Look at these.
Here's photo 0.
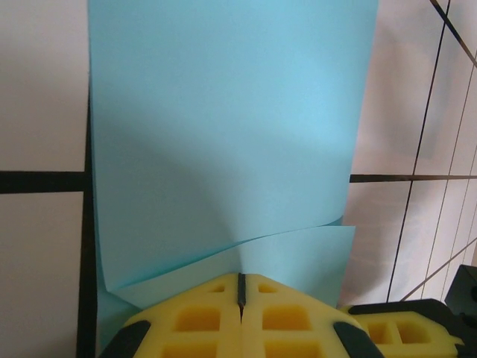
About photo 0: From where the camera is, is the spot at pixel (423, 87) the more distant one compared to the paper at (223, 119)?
Yes
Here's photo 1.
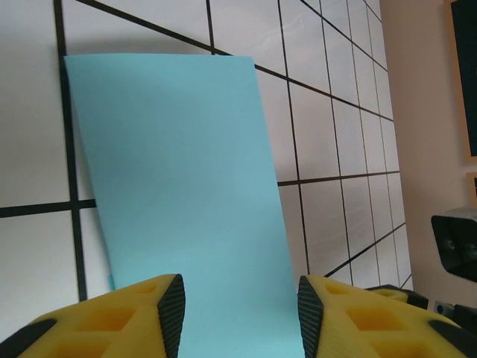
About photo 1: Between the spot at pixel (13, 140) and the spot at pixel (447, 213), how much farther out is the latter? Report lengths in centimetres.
7.8 cm
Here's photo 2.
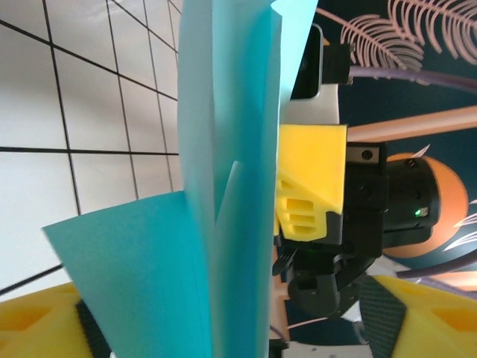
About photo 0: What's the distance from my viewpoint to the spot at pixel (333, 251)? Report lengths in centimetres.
13.4 cm
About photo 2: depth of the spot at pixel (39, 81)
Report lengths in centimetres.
25.5 cm
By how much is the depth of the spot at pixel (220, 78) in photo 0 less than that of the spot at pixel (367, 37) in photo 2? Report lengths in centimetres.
57.6 cm
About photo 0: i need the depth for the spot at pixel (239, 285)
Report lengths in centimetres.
8.1 cm
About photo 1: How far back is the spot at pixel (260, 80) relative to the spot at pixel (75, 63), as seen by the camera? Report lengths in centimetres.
11.2 cm
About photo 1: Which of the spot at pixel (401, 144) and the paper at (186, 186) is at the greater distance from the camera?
The spot at pixel (401, 144)
